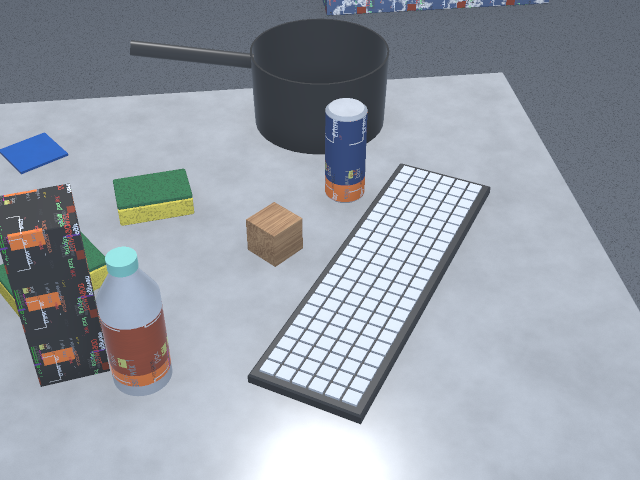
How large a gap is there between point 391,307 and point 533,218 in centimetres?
27.1

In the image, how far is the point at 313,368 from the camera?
0.939 m

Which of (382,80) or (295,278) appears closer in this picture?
(295,278)

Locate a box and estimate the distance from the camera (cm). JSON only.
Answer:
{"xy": [52, 283], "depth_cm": 86.2}

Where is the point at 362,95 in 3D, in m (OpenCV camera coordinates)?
(0.059, -0.200, 1.236)

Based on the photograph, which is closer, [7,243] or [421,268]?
[7,243]

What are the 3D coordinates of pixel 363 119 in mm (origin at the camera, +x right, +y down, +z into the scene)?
(54, -150, 1113)

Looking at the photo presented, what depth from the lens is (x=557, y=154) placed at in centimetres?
264.1

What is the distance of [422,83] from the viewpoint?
1434mm

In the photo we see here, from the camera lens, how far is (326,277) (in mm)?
1049

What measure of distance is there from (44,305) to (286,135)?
501 mm

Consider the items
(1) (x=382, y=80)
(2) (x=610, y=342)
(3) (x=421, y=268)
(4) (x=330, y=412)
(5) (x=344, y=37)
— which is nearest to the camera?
(4) (x=330, y=412)

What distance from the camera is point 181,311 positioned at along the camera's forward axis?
102.9 centimetres

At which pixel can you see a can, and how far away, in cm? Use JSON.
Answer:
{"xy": [345, 149], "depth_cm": 112.9}

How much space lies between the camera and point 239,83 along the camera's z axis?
116.77 inches

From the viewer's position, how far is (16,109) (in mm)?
1373

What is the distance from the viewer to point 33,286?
0.857 m

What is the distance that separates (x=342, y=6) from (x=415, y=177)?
7.463 feet

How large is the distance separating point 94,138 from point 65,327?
479 millimetres
